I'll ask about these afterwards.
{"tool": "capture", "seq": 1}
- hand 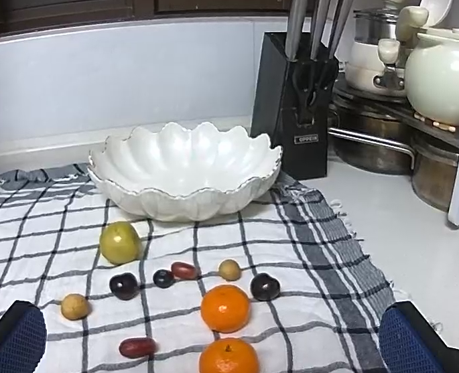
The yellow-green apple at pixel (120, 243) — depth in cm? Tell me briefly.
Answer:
About 44.1 centimetres.
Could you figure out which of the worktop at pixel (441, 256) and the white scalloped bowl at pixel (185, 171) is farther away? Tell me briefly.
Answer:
Looks like the white scalloped bowl.
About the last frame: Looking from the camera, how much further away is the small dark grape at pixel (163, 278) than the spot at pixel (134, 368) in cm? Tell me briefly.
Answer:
The small dark grape at pixel (163, 278) sits 10.3 centimetres further back.
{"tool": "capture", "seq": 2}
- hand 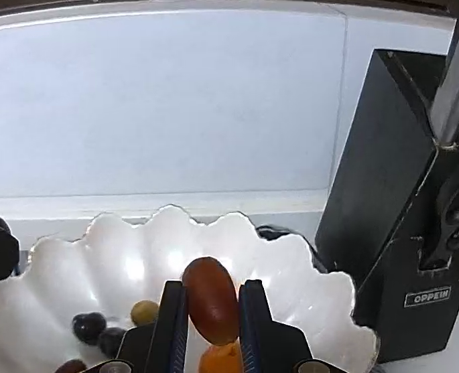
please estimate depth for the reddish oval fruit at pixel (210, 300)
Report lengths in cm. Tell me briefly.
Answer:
Its depth is about 12.0 centimetres.
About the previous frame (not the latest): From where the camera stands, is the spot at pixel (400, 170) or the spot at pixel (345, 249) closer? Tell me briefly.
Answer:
The spot at pixel (345, 249) is the nearer one.
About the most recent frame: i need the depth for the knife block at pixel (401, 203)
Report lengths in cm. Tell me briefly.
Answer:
24.1 centimetres.
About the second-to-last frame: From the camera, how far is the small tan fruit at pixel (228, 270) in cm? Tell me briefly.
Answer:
43.0 centimetres from the camera.
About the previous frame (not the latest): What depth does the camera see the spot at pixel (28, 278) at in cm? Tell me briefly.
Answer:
42.6 centimetres from the camera.
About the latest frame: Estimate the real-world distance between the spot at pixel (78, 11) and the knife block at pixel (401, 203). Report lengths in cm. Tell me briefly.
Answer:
Roughly 32.4 centimetres in a straight line.
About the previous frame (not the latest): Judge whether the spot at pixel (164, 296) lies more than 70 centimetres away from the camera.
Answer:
no
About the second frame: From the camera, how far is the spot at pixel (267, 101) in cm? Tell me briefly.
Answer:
That's 39.3 centimetres.
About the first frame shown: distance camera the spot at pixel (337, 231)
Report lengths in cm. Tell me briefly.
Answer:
The depth is 52.1 centimetres.
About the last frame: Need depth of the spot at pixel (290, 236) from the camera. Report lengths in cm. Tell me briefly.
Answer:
The camera is 35.2 centimetres from the spot at pixel (290, 236).
